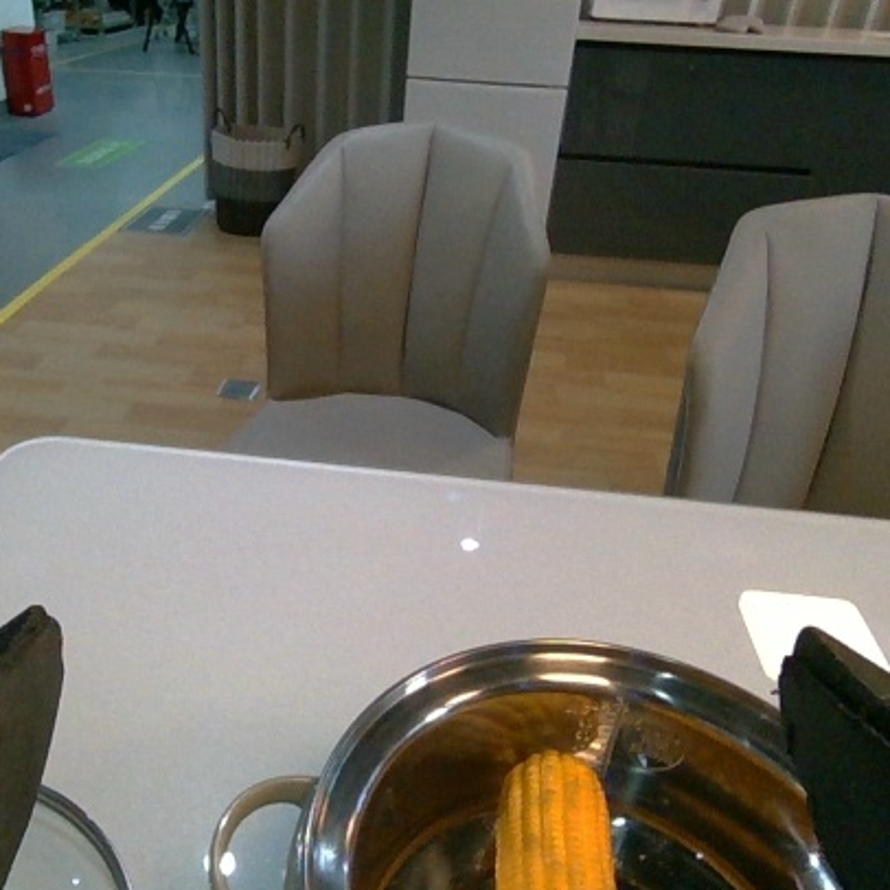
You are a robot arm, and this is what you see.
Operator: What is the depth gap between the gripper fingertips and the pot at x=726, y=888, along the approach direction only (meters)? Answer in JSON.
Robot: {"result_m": 0.162}
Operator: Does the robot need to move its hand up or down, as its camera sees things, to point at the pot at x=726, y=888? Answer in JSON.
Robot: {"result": "down"}
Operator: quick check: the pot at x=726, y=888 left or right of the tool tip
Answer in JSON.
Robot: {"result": "right"}
